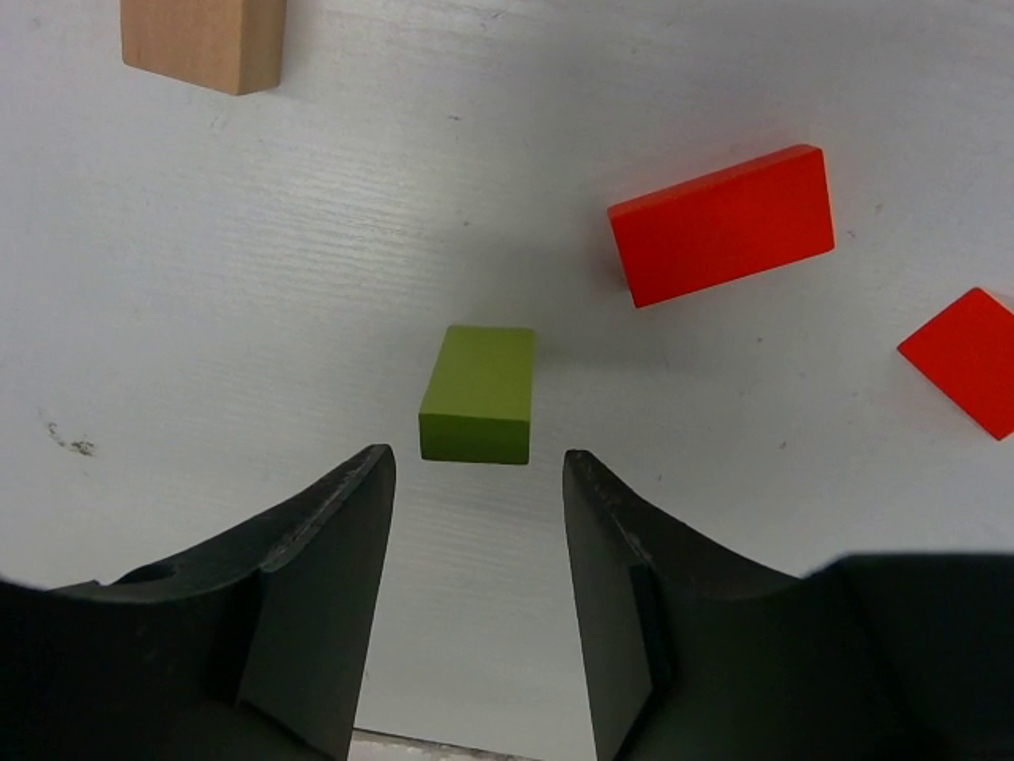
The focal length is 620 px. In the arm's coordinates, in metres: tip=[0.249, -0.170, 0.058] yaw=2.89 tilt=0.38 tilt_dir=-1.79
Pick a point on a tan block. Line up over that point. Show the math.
Tan block: pixel (209, 43)
Where the gripper would land: (477, 460)
Error right in the picture ≈ -0.055 m
Error up in the picture ≈ 0.088 m
Picture right, in the arm's axes = (cos(yaw), sin(yaw)) = (cos(2.89), sin(2.89)) = (-0.969, 0.249)
Picture up, in the arm's axes = (-sin(yaw), cos(yaw)) = (-0.249, -0.969)
Move = error right × picture right + error up × picture up = -0.055 × (-0.969, 0.249) + 0.088 × (-0.249, -0.969) = (0.031, -0.099) m
Target = tip + move = (0.249, -0.170) + (0.031, -0.099) = (0.280, -0.269) m
Length of the move = √(0.031² + (-0.099)²) = 0.104 m
Lined up to begin with (within 0.02 m)? 0.104 ≥ 0.02, so no
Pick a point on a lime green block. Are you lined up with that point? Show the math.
Lime green block: pixel (477, 403)
Where the gripper would land: (477, 460)
Error right in the picture ≈ 0.000 m
Error up in the picture ≈ 0.016 m
Picture right, in the arm's axes = (cos(yaw), sin(yaw)) = (cos(2.89), sin(2.89)) = (-0.969, 0.249)
Picture up, in the arm's axes = (-sin(yaw), cos(yaw)) = (-0.249, -0.969)
Move = error right × picture right + error up × picture up = 0.000 × (-0.969, 0.249) + 0.016 × (-0.249, -0.969) = (-0.004, -0.016) m
Target = tip + move = (0.249, -0.170) + (-0.004, -0.016) = (0.245, -0.186) m
Length of the move = √((-0.004)² + (-0.016)²) = 0.016 m
Lined up (within 0.02 m)? 0.016 < 0.02, so yes
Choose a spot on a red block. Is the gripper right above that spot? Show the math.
Red block: pixel (751, 217)
Where the gripper would land: (477, 460)
Error right in the picture ≈ 0.064 m
Error up in the picture ≈ 0.053 m
Picture right, in the arm's axes = (cos(yaw), sin(yaw)) = (cos(2.89), sin(2.89)) = (-0.969, 0.249)
Picture up, in the arm's axes = (-sin(yaw), cos(yaw)) = (-0.249, -0.969)
Move = error right × picture right + error up × picture up = 0.064 × (-0.969, 0.249) + 0.053 × (-0.249, -0.969) = (-0.075, -0.035) m
Target = tip + move = (0.249, -0.170) + (-0.075, -0.035) = (0.174, -0.205) m
Length of the move = √((-0.075)² + (-0.035)²) = 0.083 m
Lined up (within 0.02 m)? 0.083 ≥ 0.02, so no
